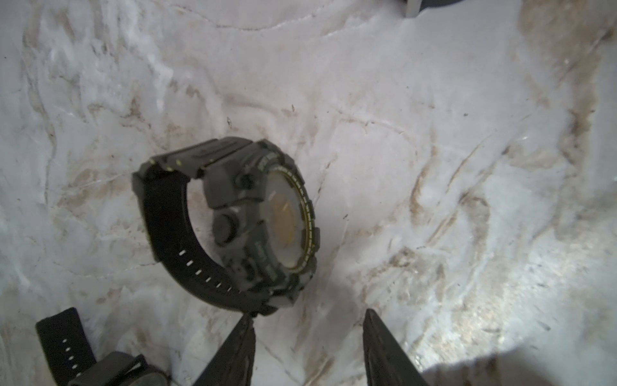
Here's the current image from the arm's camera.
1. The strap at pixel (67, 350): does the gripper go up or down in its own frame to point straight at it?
Down
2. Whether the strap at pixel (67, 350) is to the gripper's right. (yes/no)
No
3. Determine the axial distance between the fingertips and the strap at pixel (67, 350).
26 millimetres
